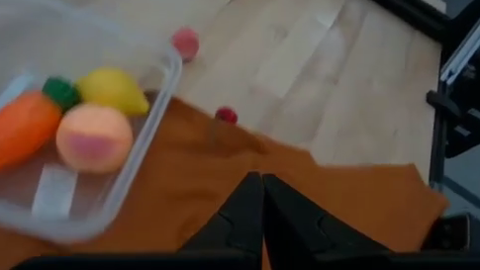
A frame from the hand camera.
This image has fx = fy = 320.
[request] If the goal is to get the carrot farther from the photo's vertical midline, should I tap its left or right side?
[reply] right
[request] Which direction, right or left, in the image should the lemon be carried to place it onto the carrot?
[reply] left
[request] With pixel x increasing to the right, is the image centre's x minus the orange ball's x-coordinate positive or negative?
[reply] positive
[request] Suppose two grippers wait at opposite side edges of the image. Which one, left or right, has the longer reach to the lemon?
[reply] right
[request] Compared with the lemon, does the orange ball have more room between it and the photo's bottom edge?
[reply] no
[request] Were the photo reflected across its horizontal midline, where would the orange ball end up, left or right?
[reply] left
